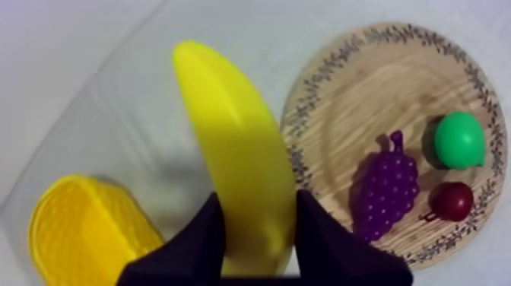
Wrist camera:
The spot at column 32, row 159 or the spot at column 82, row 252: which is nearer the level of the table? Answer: the spot at column 32, row 159
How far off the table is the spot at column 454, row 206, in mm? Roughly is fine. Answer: 42 millimeters
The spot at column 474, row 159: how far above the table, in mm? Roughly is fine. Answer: 52 millimeters
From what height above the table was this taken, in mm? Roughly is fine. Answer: 372 millimeters
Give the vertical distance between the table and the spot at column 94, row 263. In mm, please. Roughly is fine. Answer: 19 millimeters
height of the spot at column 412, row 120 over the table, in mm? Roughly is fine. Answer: 0 millimeters
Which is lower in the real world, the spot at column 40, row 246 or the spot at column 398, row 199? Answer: the spot at column 398, row 199
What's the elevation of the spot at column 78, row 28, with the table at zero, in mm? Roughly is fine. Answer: 82 millimeters
